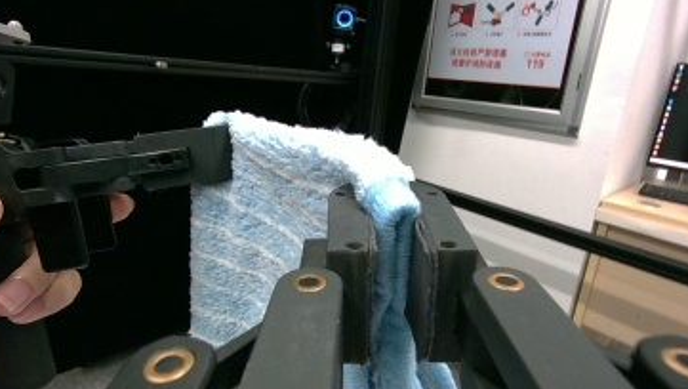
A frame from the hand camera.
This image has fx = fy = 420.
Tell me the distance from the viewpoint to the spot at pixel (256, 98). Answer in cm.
131.0 cm.
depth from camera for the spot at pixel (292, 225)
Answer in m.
0.168 m.
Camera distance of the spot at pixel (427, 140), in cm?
162.4 cm.
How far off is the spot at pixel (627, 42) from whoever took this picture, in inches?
43.8 in.
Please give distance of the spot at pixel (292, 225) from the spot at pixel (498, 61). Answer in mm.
1384 mm.
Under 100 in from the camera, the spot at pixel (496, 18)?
Yes.
